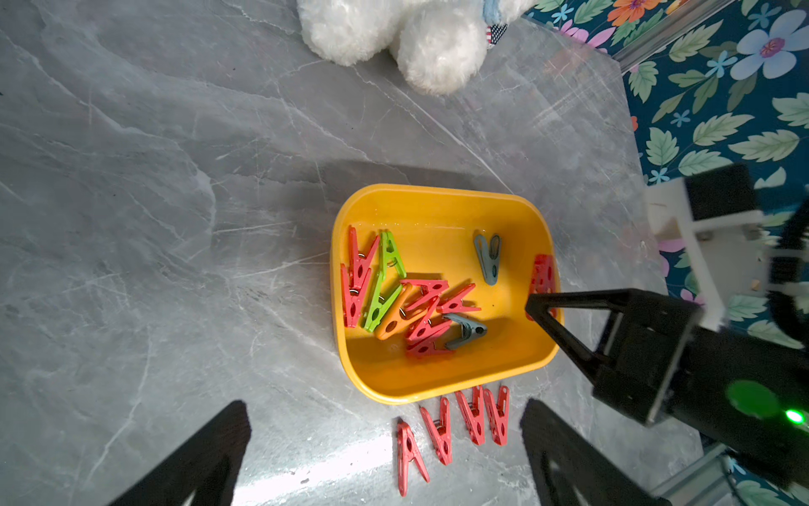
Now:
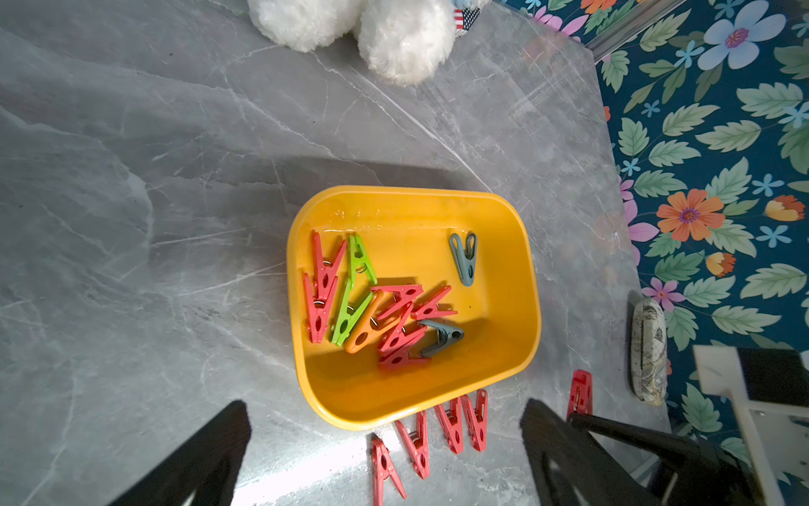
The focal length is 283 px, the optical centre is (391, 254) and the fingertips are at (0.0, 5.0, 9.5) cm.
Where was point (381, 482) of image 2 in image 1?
[405, 464]
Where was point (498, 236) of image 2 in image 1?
[522, 239]
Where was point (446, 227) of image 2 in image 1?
[472, 228]
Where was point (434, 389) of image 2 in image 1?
[456, 377]
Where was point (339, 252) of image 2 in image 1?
[372, 247]
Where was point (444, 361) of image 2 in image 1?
[466, 354]
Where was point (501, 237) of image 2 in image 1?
[525, 239]
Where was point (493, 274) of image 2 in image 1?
[516, 275]
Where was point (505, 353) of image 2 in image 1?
[525, 351]
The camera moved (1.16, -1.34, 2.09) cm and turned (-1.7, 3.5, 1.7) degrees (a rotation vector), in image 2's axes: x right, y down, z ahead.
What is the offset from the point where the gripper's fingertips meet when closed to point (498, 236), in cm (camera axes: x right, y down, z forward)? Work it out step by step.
Same point in image 1: (522, 239)
Lens distortion: small
With the camera's turn undone = (522, 239) rotated by (1.7, -3.5, -1.7) degrees = (501, 228)
Shift in y = 228 - 236 = -8 px, too small to triangulate
Estimated depth ≈ 30.9 cm
Right of the camera ≈ 11.7 cm
Down from the camera ≈ -1.8 cm
From the fingertips = (right, down, depth) - fingertips = (11.7, -1.8, 30.9) - (0.0, 5.0, 9.5) = (11.7, -6.8, 21.4) cm
Between the fingers? no
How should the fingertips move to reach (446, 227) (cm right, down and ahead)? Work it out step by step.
Same point in image 1: (472, 228)
Lens distortion: small
With the camera's turn undone = (472, 228) rotated by (1.7, -3.5, -1.7) degrees = (453, 218)
Shift in y = 218 - 227 = -9 px, too small to triangulate
Estimated depth ≈ 32.5 cm
Right of the camera ≈ 6.3 cm
Down from the camera ≈ -2.9 cm
From the fingertips = (right, down, depth) - fingertips = (6.3, -2.9, 32.5) - (0.0, 5.0, 9.5) = (6.3, -7.9, 23.0) cm
Between the fingers? no
